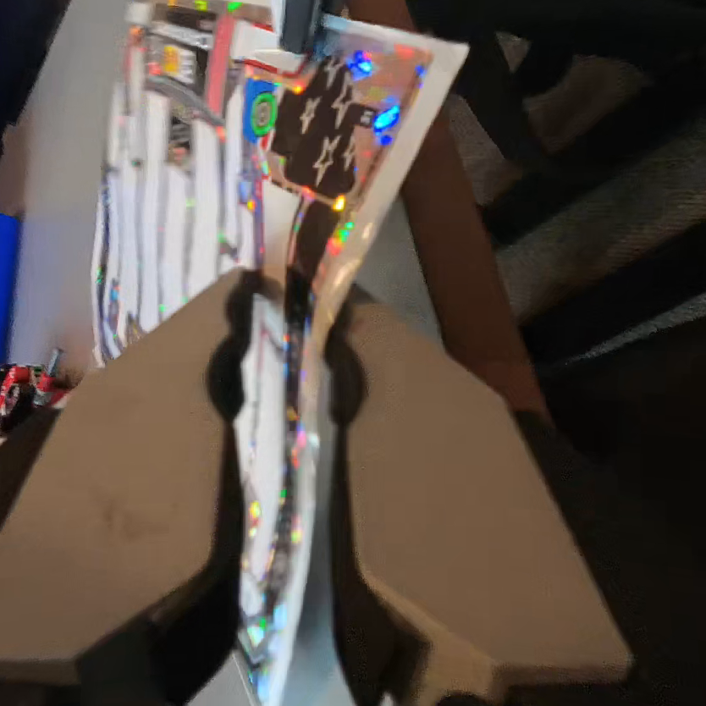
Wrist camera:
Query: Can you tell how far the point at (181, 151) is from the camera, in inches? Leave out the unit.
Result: 6.5
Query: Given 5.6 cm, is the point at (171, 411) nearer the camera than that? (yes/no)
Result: no
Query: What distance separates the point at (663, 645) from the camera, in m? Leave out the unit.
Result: 0.069
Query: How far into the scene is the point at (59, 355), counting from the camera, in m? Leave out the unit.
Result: 0.348
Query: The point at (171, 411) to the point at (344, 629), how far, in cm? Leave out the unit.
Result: 3.6
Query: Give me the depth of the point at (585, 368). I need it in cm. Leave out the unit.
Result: 22.8
